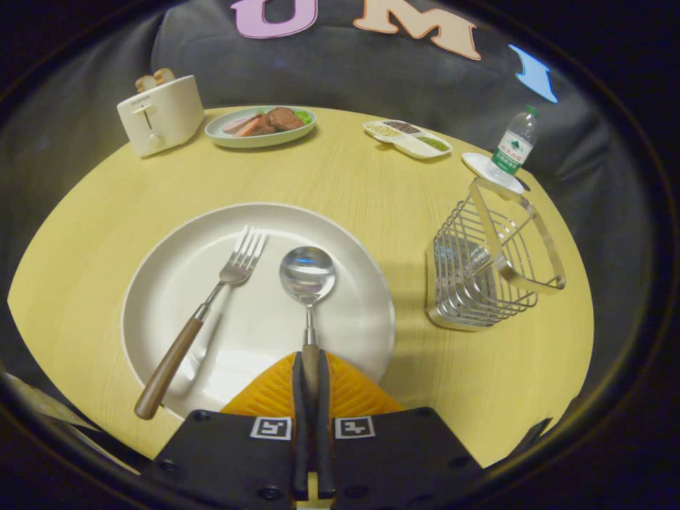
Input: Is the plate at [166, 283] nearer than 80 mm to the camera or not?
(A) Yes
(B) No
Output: (B) No
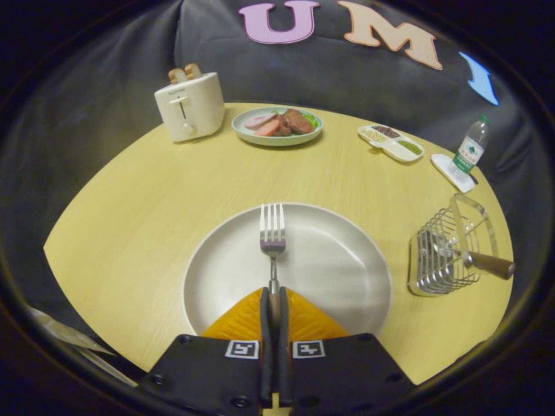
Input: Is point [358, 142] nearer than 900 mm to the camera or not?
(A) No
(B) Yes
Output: (B) Yes
